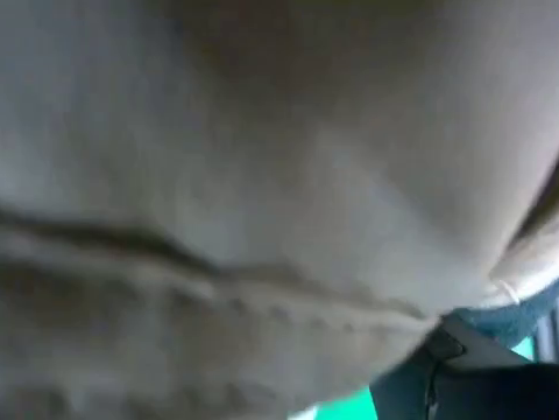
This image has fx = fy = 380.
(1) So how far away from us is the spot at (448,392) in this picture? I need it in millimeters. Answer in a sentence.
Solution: The camera is separated from the spot at (448,392) by 52 mm.
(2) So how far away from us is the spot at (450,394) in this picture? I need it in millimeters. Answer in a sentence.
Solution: The camera is separated from the spot at (450,394) by 52 mm.
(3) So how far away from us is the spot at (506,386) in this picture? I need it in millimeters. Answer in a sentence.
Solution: The camera is separated from the spot at (506,386) by 40 mm.
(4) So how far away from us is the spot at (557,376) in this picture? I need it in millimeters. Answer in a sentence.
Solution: The camera is separated from the spot at (557,376) by 34 mm.
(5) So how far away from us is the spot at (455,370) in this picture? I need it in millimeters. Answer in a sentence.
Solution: The camera is separated from the spot at (455,370) by 53 mm.
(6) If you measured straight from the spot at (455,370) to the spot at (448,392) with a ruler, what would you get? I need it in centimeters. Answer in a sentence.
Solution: The vector from the spot at (455,370) to the spot at (448,392) has a length of 0.3 cm.
